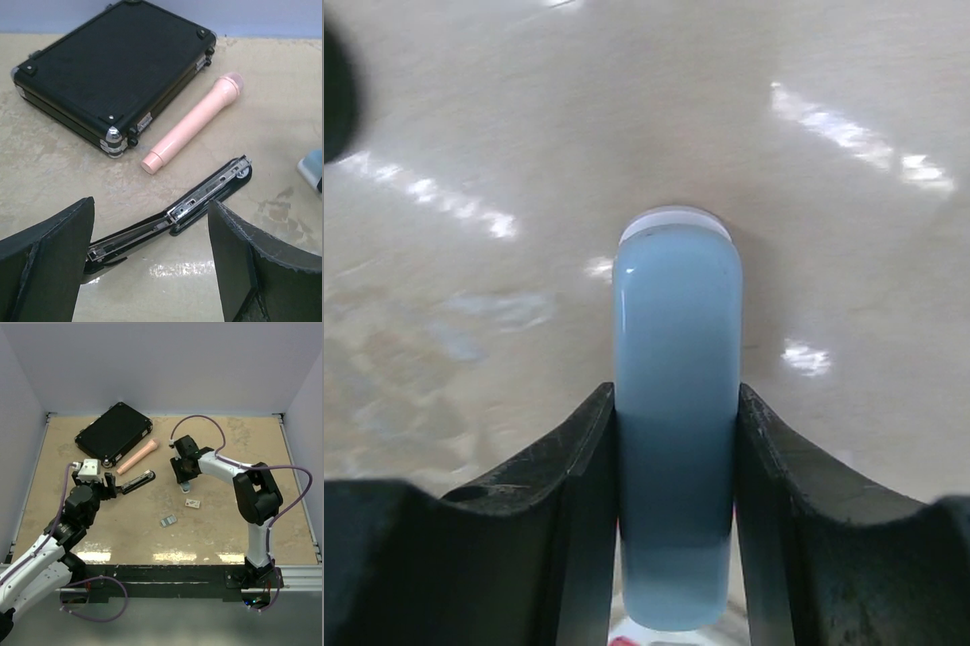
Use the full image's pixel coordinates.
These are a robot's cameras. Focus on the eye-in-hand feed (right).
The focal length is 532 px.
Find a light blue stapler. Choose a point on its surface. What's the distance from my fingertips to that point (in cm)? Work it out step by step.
Where the fingertips would meet: at (678, 394), depth ≈ 14.9 cm
Light blue stapler: at (674, 310), depth ≈ 11.2 cm
Forward = object depth - fingertip depth = 11.2 - 14.9 = -3.7 cm
Right of the fingertips ≈ 0.0 cm
Down from the fingertips ≈ -2.2 cm
Distance = √(forward² + right² + down²) = √((-3.7)² + 0.0² + (-2.2)²) = 4.3 cm
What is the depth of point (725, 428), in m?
0.119
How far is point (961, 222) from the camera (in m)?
0.139
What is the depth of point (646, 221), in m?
0.135
